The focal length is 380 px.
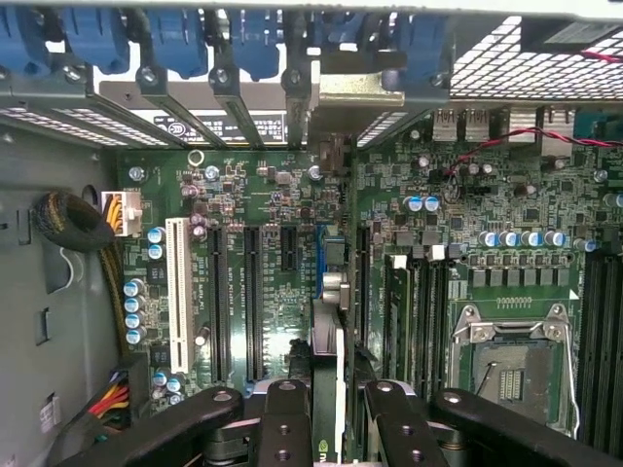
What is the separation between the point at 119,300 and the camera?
0.215 meters

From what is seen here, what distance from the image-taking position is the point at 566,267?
9.11 inches

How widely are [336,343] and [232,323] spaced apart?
0.104m

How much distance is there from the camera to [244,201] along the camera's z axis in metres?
0.218

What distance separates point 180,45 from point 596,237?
0.251m

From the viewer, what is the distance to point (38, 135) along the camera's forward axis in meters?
0.156

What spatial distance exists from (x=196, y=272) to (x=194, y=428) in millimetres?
140

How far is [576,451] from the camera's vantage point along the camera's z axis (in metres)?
0.077

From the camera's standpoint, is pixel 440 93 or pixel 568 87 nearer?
pixel 440 93

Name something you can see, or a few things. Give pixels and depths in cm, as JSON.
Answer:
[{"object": "gpu", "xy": [329, 360], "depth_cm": 13.0}, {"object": "motherboard", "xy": [262, 185], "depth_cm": 21.8}]

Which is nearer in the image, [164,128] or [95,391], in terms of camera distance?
[164,128]

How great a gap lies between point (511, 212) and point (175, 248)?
0.195 m

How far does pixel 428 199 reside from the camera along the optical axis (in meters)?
0.213

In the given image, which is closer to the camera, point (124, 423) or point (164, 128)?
point (164, 128)

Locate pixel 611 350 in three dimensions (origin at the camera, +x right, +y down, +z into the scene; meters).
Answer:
(0.187, 0.070, 0.235)

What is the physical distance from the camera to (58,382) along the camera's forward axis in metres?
0.170

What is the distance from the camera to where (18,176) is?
14.6 centimetres

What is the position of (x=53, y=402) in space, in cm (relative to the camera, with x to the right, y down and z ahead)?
(-11.3, 7.2, 16.6)
